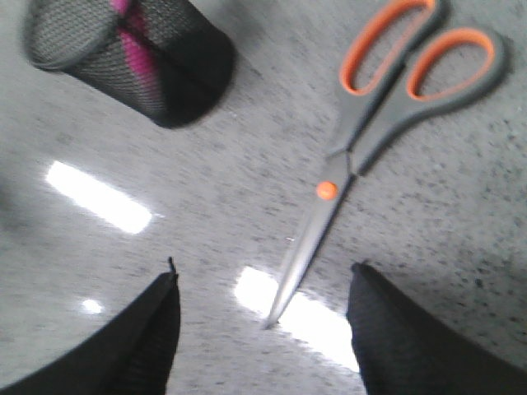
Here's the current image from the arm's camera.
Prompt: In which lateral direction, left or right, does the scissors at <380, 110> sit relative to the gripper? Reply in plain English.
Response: Relative to the gripper, the scissors at <380, 110> is on the right.

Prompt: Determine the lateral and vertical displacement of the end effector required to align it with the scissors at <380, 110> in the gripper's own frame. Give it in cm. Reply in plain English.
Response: In the gripper's frame, pointing the fingers straight at the scissors at <380, 110> calls for a shift of 5.9 cm to the right and 3.6 cm up.

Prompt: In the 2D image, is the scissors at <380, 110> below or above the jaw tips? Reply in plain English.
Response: The scissors at <380, 110> appears above the jaw tips in the 2D image.

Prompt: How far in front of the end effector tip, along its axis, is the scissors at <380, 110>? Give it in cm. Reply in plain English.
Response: Depth-wise, along the approach, the scissors at <380, 110> lies in front of the fingers by 10.7 cm.

